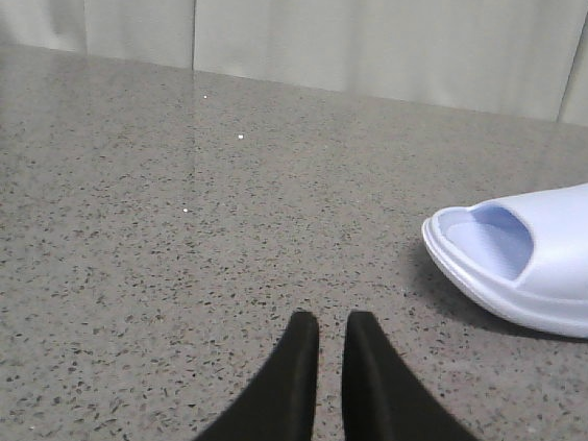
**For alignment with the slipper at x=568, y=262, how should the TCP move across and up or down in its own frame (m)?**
0.114 m to the right; 0.042 m down

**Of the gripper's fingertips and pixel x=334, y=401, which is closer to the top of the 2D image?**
The gripper's fingertips

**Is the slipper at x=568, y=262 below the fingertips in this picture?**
No

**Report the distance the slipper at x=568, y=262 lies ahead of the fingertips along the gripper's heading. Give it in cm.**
Approx. 12.3 cm

